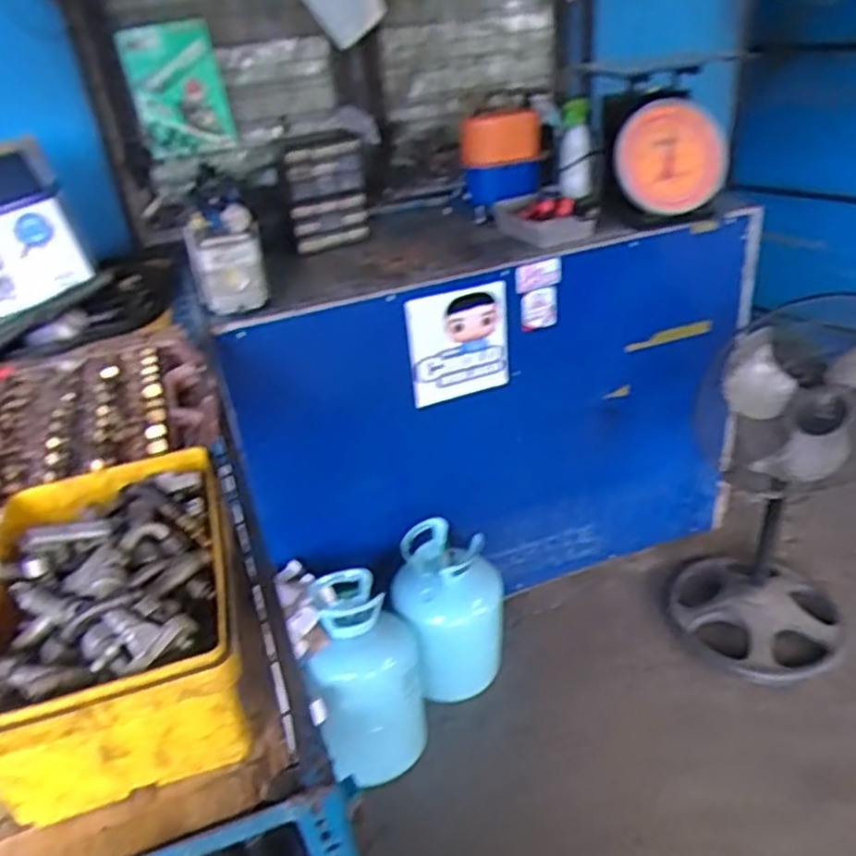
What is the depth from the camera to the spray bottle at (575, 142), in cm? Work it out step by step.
Edge pixels: (575, 97), (575, 199)
Actual size across the line of sight ≈ 25.1 cm
Size in the image = 199 - 97 = 102 px
Focal length ≈ 720 px
Distance = focal length * actual size / size in the image = 720 * 25.1 / 102 = 177.2 cm
